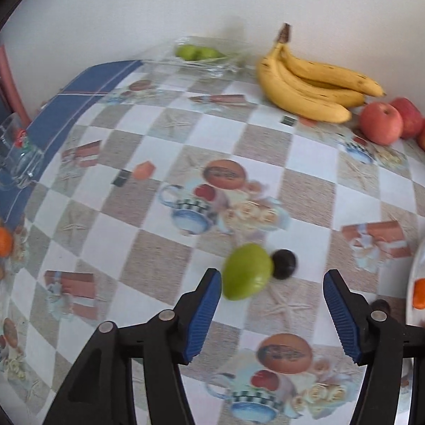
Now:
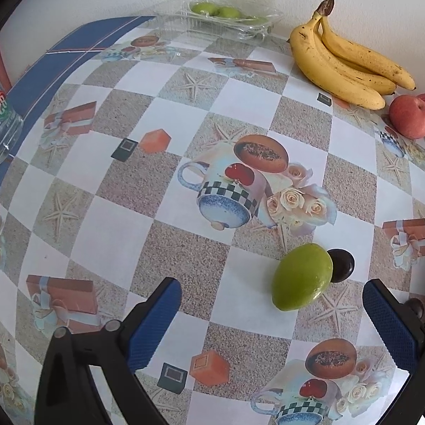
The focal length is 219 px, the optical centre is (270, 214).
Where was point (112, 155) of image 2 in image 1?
[112, 182]
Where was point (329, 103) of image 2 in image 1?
[292, 123]
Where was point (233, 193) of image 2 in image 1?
[198, 207]
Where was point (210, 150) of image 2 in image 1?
[183, 175]
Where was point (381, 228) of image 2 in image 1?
[339, 232]
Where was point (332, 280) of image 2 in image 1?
[277, 277]
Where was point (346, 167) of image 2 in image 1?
[302, 178]
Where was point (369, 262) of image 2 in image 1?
[325, 264]
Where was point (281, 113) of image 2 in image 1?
[244, 138]
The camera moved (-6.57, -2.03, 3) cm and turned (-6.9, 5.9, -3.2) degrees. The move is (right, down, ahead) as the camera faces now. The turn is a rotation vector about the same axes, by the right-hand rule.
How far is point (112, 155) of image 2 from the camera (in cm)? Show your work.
Match in image 1: (112, 182)
Lens distortion: too large to triangulate
Estimated depth: about 16.1 cm
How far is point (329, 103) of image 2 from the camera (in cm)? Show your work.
Match in image 1: (292, 123)
Lens distortion: too large to triangulate
Estimated depth: about 25.1 cm
